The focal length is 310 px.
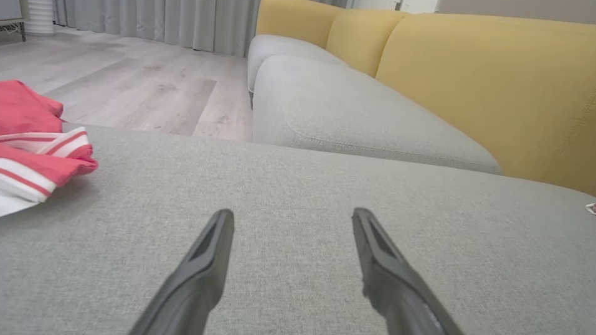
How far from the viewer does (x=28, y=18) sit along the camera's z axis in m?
2.308

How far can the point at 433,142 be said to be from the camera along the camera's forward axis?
2.288ft

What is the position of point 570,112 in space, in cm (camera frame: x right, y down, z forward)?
(58.8, -11.9, 66.0)

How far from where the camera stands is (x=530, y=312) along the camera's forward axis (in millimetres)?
217

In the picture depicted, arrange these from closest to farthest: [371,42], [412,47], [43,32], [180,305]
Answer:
1. [180,305]
2. [412,47]
3. [371,42]
4. [43,32]

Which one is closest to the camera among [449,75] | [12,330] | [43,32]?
[12,330]

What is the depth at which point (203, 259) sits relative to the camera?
7.9 centimetres

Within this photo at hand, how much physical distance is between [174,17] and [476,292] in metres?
3.780

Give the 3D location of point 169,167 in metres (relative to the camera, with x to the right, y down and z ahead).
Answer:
(-0.130, 0.000, 0.307)

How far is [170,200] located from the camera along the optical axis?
25.3cm

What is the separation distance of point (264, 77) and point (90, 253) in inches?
44.61

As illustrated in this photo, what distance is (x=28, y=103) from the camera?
13.91 inches

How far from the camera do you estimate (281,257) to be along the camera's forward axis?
0.714 feet

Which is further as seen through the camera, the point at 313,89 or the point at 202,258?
the point at 313,89

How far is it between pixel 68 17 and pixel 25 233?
396.4cm

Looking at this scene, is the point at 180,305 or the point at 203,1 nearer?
the point at 180,305

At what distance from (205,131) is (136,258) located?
4.116 ft

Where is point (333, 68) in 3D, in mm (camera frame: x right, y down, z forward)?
(148, -414, 1328)

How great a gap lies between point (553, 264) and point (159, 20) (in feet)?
12.588

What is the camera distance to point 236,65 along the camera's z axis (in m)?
3.057

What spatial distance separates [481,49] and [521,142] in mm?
356

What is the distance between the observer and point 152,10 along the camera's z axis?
324.3 cm
